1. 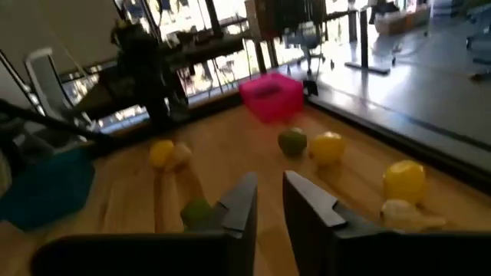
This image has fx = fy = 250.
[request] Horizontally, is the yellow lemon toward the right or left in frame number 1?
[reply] Right
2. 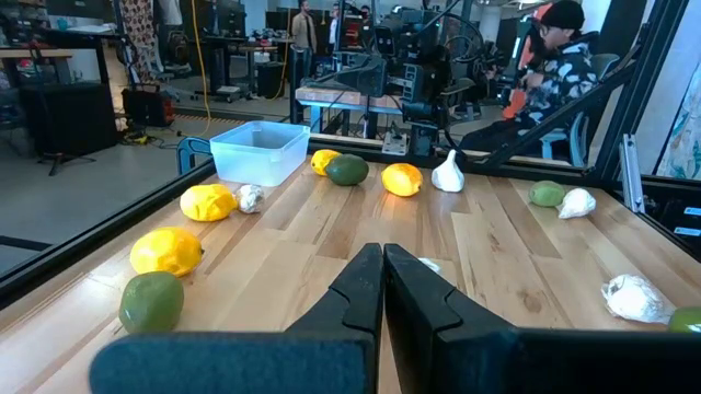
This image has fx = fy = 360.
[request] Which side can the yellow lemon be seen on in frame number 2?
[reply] Left
